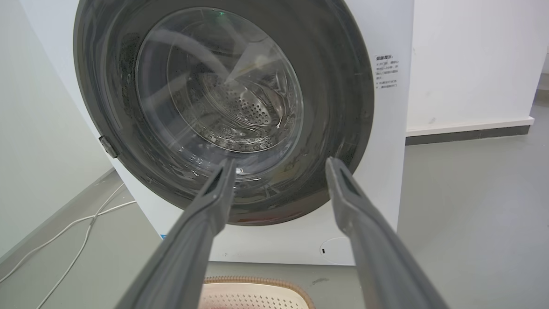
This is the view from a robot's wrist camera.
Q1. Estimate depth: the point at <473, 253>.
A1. 55.0 centimetres

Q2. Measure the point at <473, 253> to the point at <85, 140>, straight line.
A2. 166.5 centimetres

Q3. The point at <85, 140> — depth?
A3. 120.7 centimetres

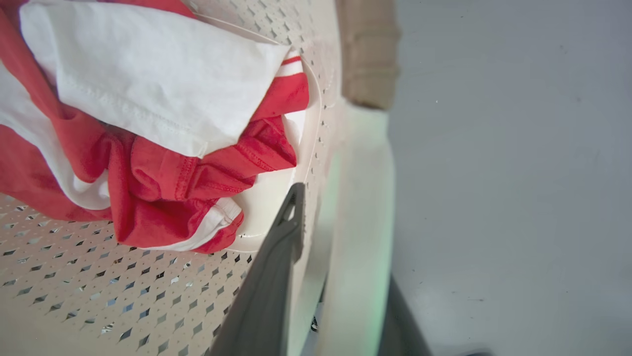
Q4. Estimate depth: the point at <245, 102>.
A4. 17.3 centimetres

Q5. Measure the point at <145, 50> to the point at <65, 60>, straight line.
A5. 4.2 centimetres

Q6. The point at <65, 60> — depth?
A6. 13.1 centimetres

